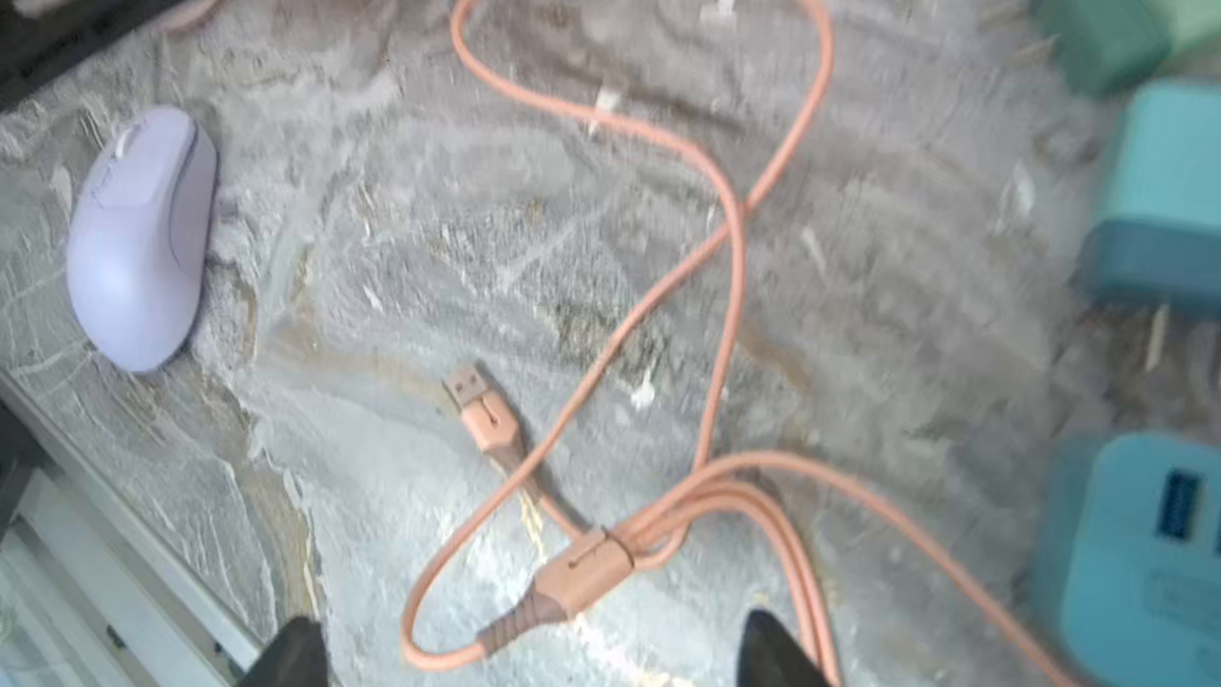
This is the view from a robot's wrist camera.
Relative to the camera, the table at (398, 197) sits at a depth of 28.5 cm.
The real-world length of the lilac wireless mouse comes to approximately 11.2 cm.
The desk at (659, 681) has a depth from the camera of 21.0 cm.
